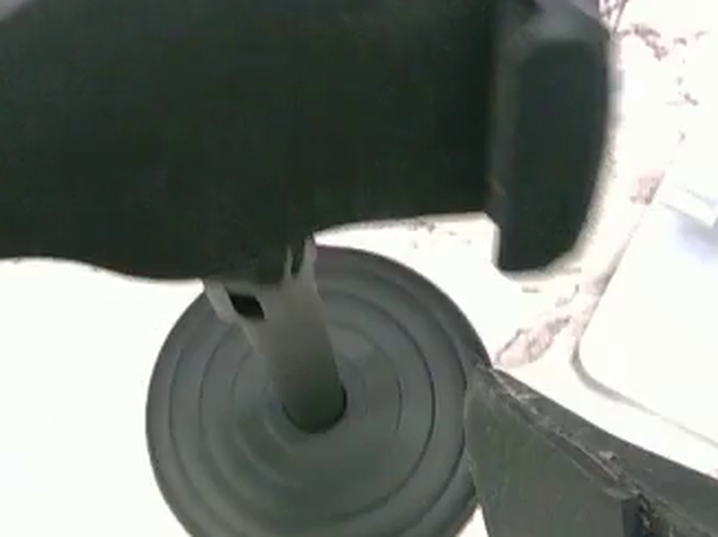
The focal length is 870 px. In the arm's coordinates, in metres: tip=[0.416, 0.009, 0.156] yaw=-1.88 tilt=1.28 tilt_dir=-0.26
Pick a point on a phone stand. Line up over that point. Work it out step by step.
Phone stand: at (197, 97)
Where the gripper would land: (210, 394)
Offset right in the picture ~ 0.016 m
Offset up in the picture ~ 0.005 m
Picture right, in the arm's axes = (cos(yaw), sin(yaw)) = (cos(-1.88), sin(-1.88)) = (-0.304, -0.953)
Picture up, in the arm's axes = (-sin(yaw), cos(yaw)) = (0.953, -0.304)
Move = offset right * picture right + offset up * picture up = 0.016 * (-0.304, -0.953) + 0.005 * (0.953, -0.304) = (0.000, -0.017) m
Goal = tip + move = (0.416, 0.009) + (0.000, -0.017) = (0.416, -0.008) m
Length of the move = sqrt(0.000**2 + (-0.017)**2) = 0.017 m
Already lined up (within 0.02 m)? 0.017 < 0.02, so yes
